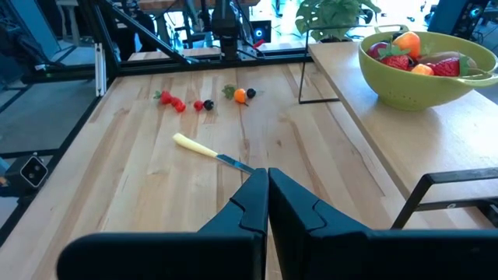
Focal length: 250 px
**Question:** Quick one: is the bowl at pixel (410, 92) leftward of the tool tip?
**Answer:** no

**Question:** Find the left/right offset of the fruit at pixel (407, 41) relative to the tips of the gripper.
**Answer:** 194 millimetres to the right.

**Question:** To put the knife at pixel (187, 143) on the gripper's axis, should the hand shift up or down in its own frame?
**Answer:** You'd move down.

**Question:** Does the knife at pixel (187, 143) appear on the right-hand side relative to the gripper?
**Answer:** no

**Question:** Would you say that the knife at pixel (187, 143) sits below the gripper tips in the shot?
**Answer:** No.

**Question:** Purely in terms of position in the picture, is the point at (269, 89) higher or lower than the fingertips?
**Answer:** The point at (269, 89) is higher in the picture.

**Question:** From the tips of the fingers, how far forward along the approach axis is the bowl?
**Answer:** Roughly 196 millimetres ahead of the tips.

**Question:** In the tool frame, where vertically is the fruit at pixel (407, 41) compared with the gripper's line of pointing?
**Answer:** Moving 60 millimetres up aligns it.

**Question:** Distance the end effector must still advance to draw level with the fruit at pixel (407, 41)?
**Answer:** 250 millimetres forward.

